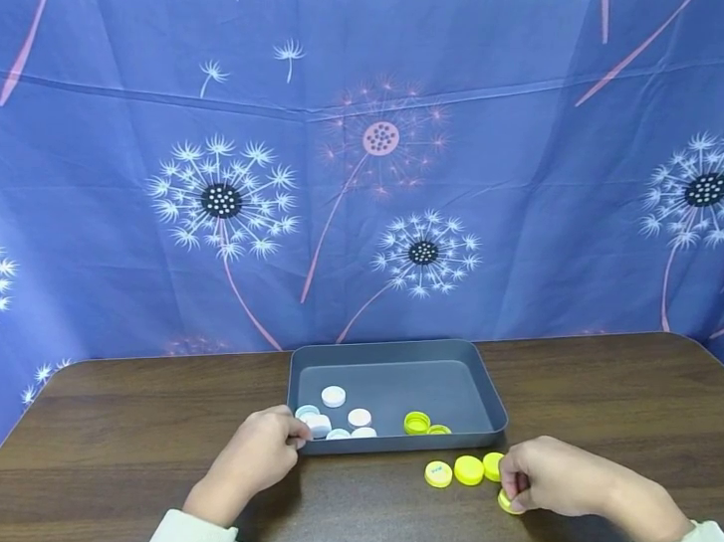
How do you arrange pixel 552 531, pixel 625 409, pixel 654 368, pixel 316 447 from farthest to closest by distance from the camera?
pixel 654 368
pixel 625 409
pixel 316 447
pixel 552 531

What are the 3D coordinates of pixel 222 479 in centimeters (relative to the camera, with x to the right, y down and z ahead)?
(-12.9, 21.4, 40.8)

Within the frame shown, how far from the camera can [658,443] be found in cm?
56.4

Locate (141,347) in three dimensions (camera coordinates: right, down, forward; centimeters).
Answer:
(-35.0, 13.4, 70.7)

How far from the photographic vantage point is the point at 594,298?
72.5 cm

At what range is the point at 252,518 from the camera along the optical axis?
0.476 metres

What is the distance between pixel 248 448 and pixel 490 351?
0.431 metres

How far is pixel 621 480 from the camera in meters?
0.381

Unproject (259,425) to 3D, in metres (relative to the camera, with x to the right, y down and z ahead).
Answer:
(-0.105, 0.176, 0.458)

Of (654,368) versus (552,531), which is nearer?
(552,531)

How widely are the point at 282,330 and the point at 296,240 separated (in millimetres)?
172

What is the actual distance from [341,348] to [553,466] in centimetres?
38.1

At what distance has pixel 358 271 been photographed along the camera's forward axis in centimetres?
65.7

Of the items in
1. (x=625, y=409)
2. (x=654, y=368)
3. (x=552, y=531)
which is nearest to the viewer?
(x=552, y=531)

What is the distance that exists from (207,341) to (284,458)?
31.8 cm

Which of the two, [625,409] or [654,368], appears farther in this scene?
[654,368]

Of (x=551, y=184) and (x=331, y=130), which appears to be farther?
(x=551, y=184)

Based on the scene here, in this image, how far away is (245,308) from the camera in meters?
0.670

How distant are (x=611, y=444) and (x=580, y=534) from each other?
0.144 metres

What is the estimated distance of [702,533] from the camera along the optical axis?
0.346 meters

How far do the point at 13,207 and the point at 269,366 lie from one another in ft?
1.343

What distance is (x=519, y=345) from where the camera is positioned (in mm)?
744

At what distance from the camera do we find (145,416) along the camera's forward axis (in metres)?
0.605
